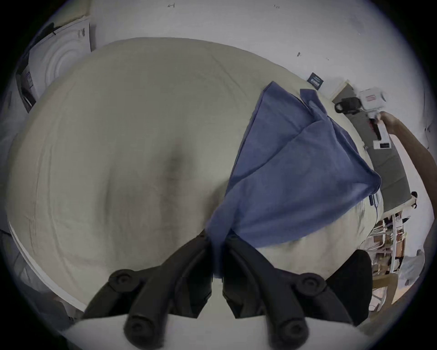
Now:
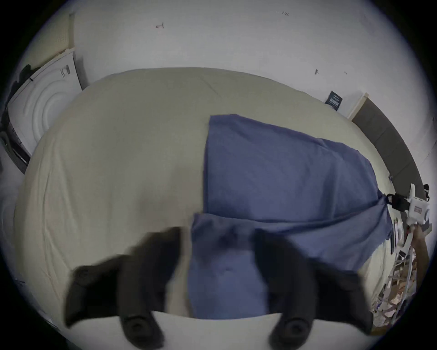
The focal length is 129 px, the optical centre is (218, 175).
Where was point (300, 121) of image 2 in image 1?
[271, 73]
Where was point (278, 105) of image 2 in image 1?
[256, 64]
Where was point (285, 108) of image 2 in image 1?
[261, 66]
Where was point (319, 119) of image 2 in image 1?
[291, 80]
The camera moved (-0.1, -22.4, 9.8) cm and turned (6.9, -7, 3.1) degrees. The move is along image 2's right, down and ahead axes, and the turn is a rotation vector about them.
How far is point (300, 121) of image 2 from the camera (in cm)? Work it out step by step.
Match in image 1: (271, 73)
Lens distortion: too large to triangulate
Estimated depth ≈ 32.4 cm
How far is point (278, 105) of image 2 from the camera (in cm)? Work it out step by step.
Match in image 1: (256, 64)
Lens distortion: too large to triangulate
Estimated depth ≈ 35.8 cm
